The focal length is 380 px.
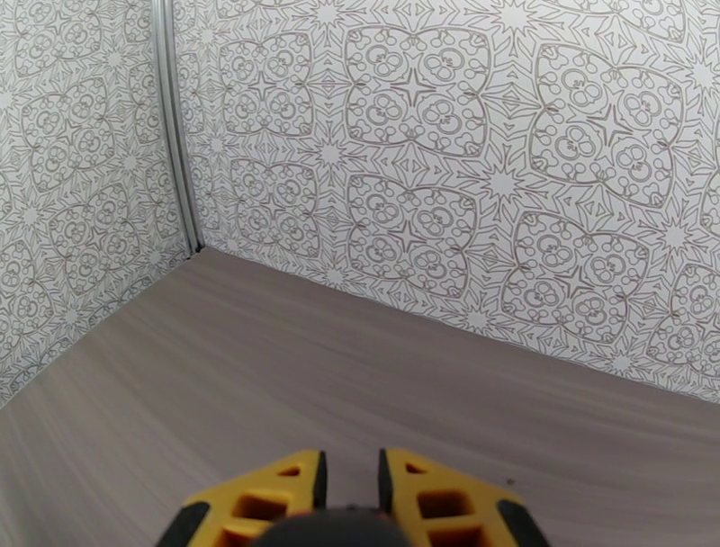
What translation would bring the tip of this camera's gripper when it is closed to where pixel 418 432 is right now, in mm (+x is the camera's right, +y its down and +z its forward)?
(67, 122, 296)

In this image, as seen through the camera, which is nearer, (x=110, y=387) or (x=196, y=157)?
(x=110, y=387)

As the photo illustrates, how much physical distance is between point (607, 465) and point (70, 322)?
2.831ft

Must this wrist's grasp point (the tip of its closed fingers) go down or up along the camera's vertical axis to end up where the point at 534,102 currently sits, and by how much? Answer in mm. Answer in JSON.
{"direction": "up", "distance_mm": 246}

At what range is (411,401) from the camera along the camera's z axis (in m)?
0.423

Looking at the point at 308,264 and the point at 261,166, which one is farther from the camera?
the point at 308,264

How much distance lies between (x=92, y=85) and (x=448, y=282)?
2.225 ft

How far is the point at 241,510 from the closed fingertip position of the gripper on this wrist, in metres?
0.038

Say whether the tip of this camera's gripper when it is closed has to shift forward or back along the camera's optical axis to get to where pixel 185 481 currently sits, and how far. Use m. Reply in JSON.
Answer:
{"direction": "forward", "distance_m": 0.235}

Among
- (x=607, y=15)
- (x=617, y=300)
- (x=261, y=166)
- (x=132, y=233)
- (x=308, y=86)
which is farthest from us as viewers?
(x=132, y=233)

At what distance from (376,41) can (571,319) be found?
0.449 metres

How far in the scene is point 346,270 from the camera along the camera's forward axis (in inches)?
24.11

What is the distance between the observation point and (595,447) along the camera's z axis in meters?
0.336

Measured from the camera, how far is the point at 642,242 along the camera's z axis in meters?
0.356

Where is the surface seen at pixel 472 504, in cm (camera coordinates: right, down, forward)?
(2.2, 4.4, 6.0)

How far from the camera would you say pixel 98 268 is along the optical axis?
0.582 m

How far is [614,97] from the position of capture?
0.989ft

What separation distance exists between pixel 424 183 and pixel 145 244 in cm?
54.6

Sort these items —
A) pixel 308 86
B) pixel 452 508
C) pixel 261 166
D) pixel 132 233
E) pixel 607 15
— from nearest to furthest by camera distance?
pixel 452 508
pixel 607 15
pixel 308 86
pixel 261 166
pixel 132 233

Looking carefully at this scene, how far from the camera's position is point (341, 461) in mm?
359

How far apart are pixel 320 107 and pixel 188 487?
19.92 inches

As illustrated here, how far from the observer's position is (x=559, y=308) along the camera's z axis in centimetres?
45.8

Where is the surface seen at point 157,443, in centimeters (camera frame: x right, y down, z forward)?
(-23.1, 19.5, 36.2)

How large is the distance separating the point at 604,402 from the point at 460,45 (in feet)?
1.573

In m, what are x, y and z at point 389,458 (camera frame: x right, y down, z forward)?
(0.008, 0.043, 0.082)

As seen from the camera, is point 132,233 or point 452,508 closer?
point 452,508

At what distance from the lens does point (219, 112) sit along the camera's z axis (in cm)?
58.0
